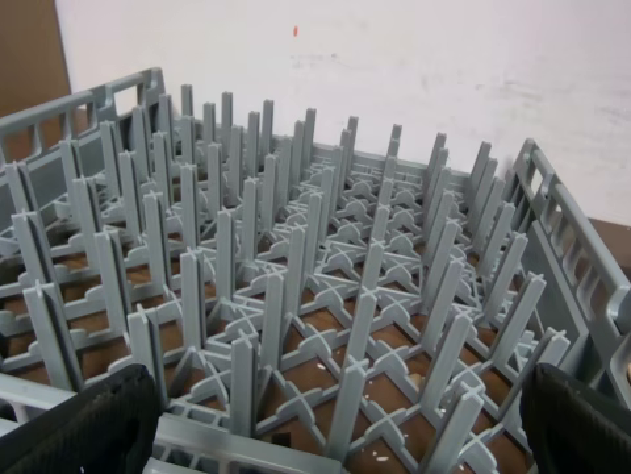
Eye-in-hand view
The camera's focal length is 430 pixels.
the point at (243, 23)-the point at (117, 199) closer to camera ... point at (117, 199)
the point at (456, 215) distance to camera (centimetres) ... 50.9
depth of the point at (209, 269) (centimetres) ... 35.6
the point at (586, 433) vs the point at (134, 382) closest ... point at (586, 433)
